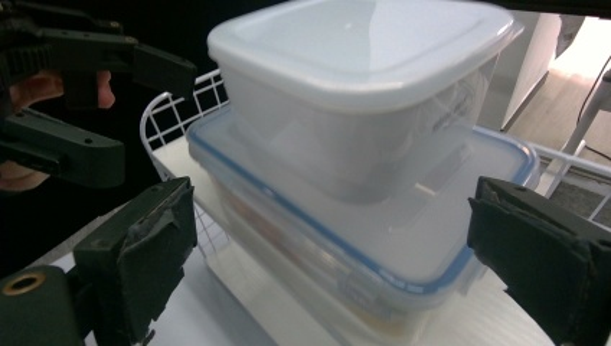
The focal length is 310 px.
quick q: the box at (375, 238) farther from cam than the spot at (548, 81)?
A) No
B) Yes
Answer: A
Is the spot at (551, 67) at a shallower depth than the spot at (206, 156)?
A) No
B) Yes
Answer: A
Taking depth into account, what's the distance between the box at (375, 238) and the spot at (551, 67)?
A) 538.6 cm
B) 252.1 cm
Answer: B
